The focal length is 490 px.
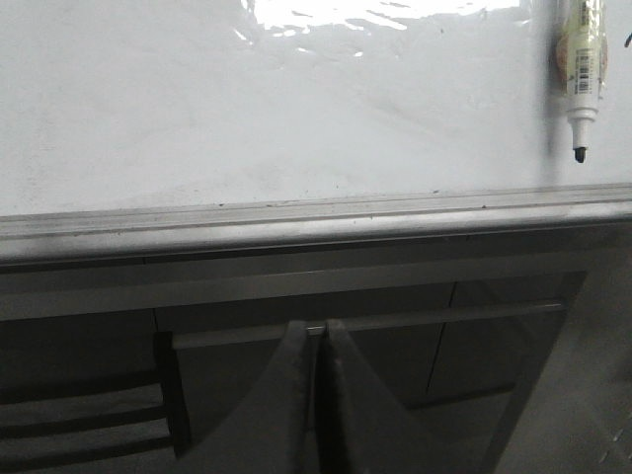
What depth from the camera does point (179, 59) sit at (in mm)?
241

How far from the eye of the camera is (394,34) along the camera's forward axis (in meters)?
0.26

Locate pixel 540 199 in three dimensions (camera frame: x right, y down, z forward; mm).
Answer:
(120, -9, 262)

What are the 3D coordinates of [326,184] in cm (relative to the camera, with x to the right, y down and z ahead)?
(0.5, -1.7, 24.6)

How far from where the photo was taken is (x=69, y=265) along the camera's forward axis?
21.9cm

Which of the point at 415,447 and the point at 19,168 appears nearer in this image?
the point at 415,447

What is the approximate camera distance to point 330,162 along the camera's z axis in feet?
0.81

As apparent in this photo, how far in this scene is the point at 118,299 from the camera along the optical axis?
0.24m

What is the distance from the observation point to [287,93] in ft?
0.81

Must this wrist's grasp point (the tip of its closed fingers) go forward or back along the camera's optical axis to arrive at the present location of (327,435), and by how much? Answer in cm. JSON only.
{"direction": "back", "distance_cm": 2.7}

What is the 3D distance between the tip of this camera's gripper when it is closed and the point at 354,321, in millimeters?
196

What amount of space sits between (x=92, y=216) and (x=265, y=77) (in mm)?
107

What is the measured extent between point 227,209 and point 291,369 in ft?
0.51

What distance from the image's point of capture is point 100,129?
0.23 meters

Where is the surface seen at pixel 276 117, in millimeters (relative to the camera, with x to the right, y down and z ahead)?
(-20, -51, 246)

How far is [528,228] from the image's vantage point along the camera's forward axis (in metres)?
0.26

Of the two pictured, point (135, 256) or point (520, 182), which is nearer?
point (135, 256)

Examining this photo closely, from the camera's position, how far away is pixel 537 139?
0.27 m

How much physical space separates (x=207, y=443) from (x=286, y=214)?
0.17 m

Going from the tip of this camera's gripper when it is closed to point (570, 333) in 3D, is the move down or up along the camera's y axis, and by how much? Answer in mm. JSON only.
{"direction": "down", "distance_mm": 54}

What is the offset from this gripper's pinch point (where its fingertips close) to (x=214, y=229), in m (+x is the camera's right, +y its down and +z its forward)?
(-0.047, -0.027, 0.109)

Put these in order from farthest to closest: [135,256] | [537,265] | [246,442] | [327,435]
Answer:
[537,265], [135,256], [327,435], [246,442]

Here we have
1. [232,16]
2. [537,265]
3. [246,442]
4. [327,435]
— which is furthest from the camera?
[537,265]

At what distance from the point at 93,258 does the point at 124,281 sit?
0.02 meters

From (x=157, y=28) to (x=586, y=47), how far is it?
0.22 meters

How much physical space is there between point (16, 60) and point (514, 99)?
0.25 m

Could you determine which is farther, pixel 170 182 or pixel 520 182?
pixel 520 182
